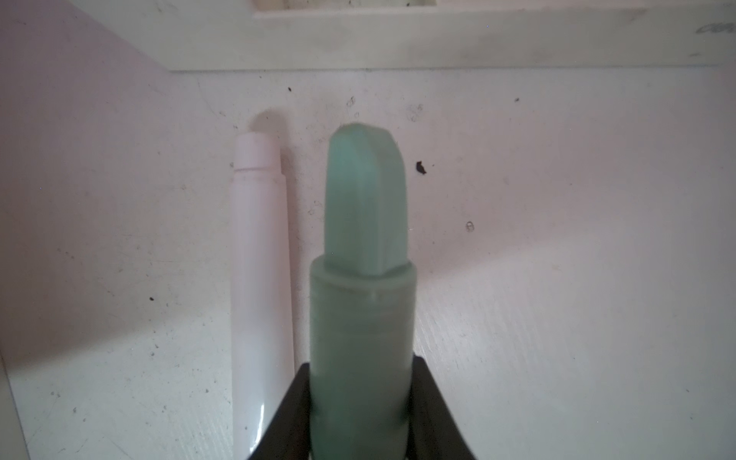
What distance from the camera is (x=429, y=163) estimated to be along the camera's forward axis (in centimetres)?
15.5

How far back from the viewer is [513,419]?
15.8 centimetres

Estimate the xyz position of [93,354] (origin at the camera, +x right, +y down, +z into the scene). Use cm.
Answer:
(-18.0, 7.9, 17.6)

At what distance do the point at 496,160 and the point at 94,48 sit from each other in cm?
26.3

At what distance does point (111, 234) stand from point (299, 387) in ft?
0.576

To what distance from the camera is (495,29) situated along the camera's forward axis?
12.0cm

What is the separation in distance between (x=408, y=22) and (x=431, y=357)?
17.0cm

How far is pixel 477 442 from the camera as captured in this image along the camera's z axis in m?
0.160

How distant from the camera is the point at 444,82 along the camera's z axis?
15.3cm

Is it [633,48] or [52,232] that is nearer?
[633,48]

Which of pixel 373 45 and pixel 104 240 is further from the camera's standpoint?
pixel 104 240

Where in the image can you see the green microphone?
[363,239]

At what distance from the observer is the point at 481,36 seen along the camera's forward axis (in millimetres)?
125

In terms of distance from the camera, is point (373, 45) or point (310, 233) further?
point (310, 233)

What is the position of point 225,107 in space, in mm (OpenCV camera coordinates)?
(-82, -72, 161)

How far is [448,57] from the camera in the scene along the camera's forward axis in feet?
0.462

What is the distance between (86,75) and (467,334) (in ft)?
0.946

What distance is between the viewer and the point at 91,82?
16.7cm
